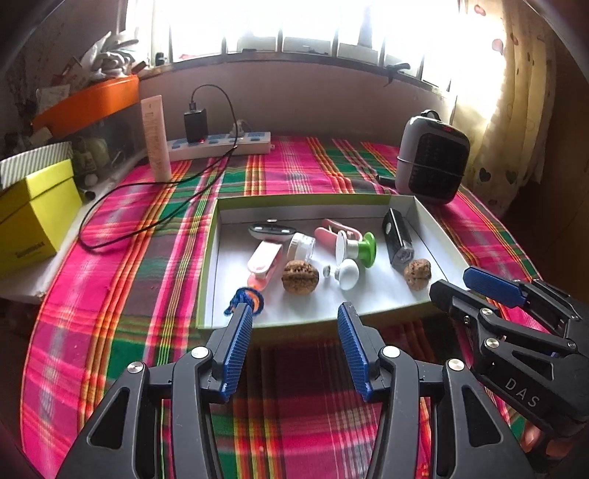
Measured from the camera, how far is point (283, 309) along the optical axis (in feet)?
0.581

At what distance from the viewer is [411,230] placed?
263 mm

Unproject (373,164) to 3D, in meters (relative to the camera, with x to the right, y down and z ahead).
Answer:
(0.157, -0.170, 0.412)

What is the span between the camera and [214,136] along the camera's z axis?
41.5 centimetres

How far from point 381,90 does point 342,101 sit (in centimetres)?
12.2

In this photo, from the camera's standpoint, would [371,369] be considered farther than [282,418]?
No

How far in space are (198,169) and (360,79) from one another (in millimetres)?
467

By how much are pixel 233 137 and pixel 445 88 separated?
2.298ft

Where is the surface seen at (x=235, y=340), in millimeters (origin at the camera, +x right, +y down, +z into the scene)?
(-24, 37, 85)

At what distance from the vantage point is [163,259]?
0.207 metres

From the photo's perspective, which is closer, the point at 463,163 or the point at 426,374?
the point at 426,374

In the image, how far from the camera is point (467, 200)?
1.180 feet

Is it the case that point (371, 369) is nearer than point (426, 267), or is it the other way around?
point (371, 369)

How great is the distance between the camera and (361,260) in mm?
211

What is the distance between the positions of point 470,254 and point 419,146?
0.537ft

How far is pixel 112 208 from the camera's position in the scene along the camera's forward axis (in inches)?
10.48

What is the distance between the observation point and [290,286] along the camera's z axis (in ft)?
0.581
